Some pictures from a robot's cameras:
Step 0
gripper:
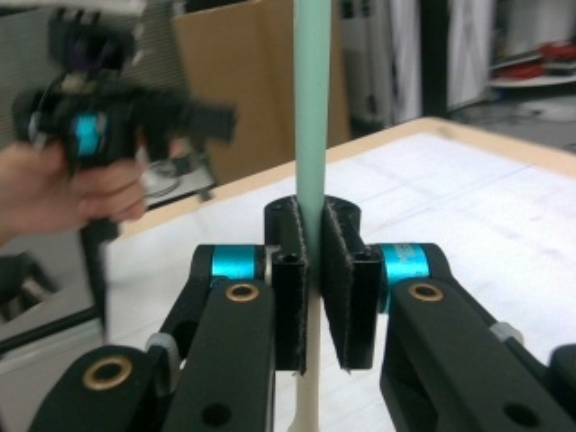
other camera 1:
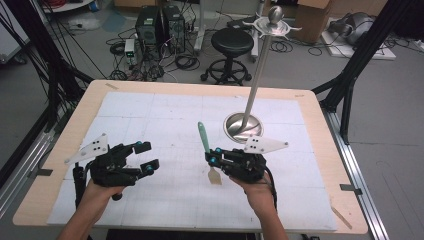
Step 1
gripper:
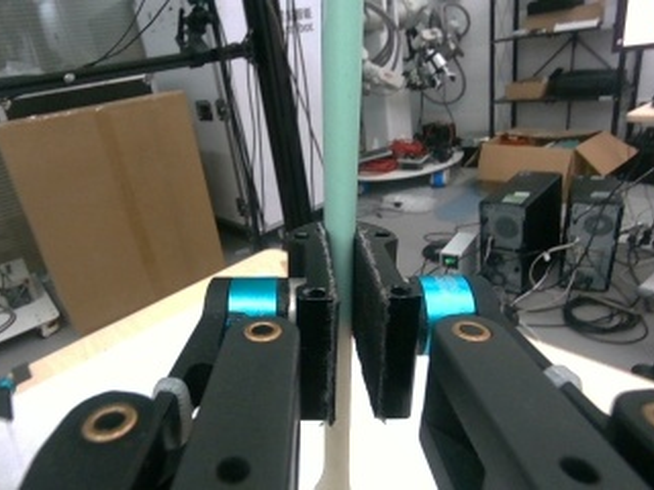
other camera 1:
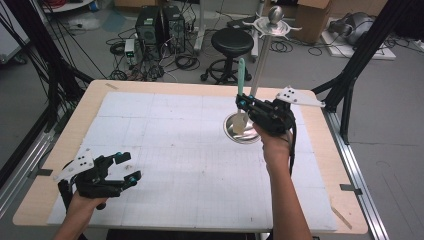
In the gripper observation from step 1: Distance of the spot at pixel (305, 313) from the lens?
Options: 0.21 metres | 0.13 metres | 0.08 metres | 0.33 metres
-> 0.08 metres
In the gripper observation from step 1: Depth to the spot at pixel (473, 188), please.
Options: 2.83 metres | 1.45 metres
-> 2.83 metres
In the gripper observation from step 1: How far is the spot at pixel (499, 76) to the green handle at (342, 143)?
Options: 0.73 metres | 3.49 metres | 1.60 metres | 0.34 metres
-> 3.49 metres
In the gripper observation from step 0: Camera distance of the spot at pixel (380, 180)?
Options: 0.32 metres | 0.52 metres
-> 0.52 metres
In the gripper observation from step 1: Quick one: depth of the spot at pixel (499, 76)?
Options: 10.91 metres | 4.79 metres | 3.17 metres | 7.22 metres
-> 3.17 metres
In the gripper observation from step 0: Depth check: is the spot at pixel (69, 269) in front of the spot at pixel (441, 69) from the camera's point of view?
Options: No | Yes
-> No
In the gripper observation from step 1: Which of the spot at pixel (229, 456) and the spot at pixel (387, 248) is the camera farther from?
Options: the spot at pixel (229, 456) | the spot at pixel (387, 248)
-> the spot at pixel (387, 248)
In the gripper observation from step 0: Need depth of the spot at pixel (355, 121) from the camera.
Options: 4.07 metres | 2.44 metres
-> 2.44 metres
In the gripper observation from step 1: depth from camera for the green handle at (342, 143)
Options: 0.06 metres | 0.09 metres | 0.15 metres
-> 0.09 metres
